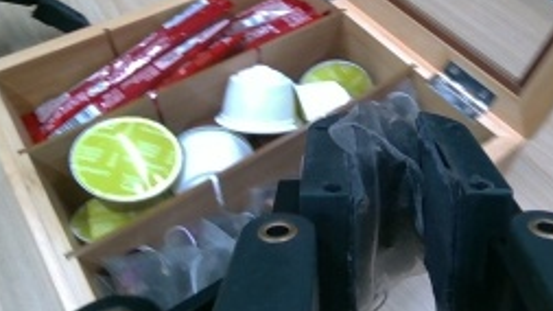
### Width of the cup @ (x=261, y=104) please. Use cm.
The cup @ (x=261, y=104): about 4.4 centimeters.

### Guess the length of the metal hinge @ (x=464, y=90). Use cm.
I'd guess 3.5 centimeters.

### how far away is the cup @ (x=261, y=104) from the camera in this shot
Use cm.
About 27.6 centimeters from the camera.

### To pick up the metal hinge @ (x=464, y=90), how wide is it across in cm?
roughly 2.1 centimeters

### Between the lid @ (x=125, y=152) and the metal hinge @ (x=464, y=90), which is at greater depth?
The metal hinge is more distant.

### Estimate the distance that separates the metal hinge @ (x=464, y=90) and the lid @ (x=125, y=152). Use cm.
I'd say 19.3 centimeters.

